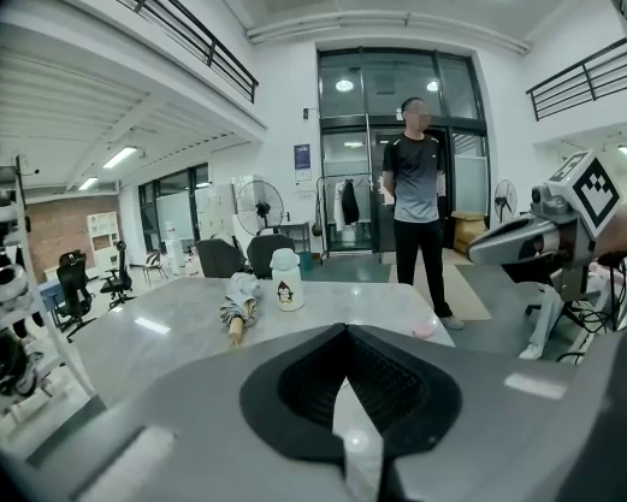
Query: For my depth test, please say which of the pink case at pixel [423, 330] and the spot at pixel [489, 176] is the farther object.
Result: The spot at pixel [489, 176] is further away.
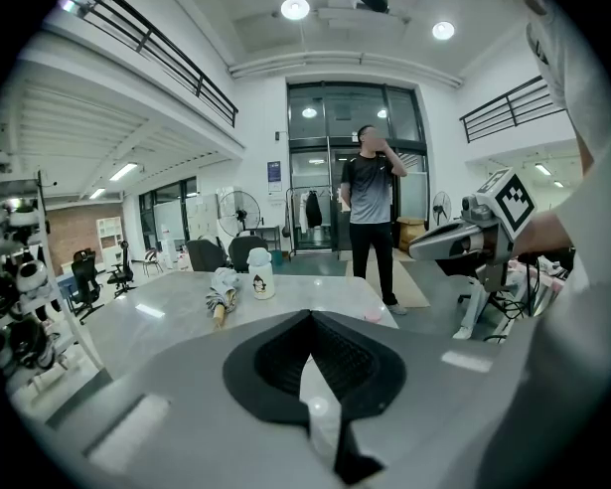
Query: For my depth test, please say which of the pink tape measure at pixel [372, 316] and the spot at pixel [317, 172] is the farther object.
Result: The spot at pixel [317, 172] is further away.
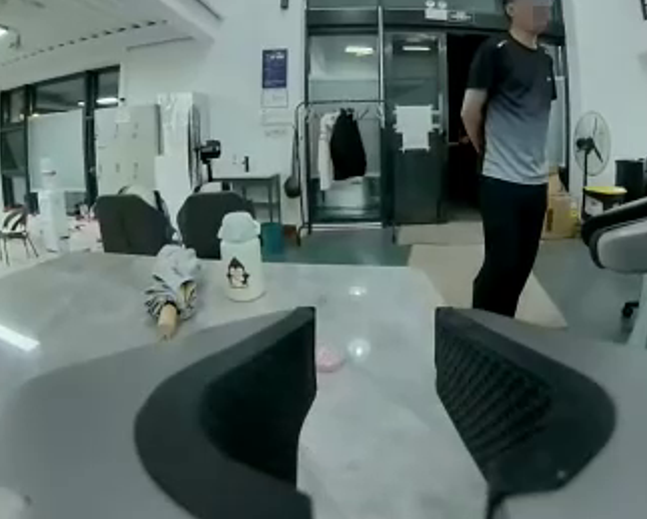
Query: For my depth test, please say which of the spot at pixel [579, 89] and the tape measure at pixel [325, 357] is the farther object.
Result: The spot at pixel [579, 89] is further away.
